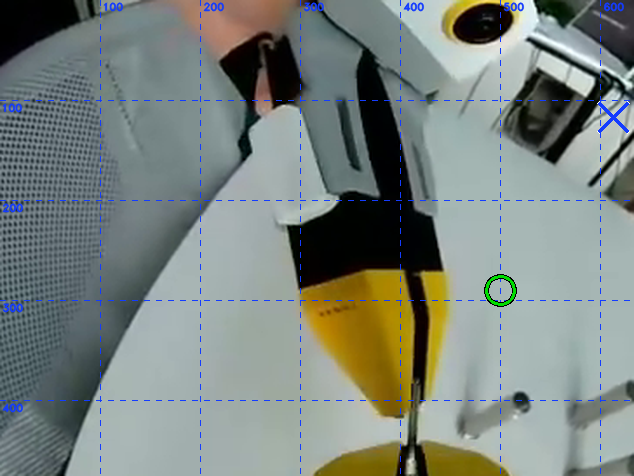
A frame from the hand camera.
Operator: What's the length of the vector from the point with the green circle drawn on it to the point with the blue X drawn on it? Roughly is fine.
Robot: roughly 73 inches
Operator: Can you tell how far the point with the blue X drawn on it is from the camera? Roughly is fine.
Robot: 54 inches from the camera.
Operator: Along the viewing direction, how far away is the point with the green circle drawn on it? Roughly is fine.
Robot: That's 11 inches.
